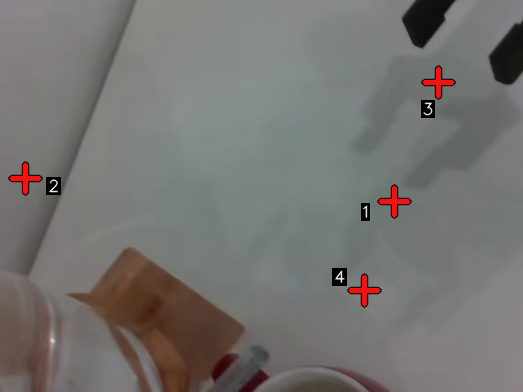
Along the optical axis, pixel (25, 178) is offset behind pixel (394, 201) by 65 millimeters.
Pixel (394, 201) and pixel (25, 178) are 271 millimeters apart.
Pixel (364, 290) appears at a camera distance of 362 millimeters.
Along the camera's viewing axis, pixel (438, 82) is 405 millimeters out.
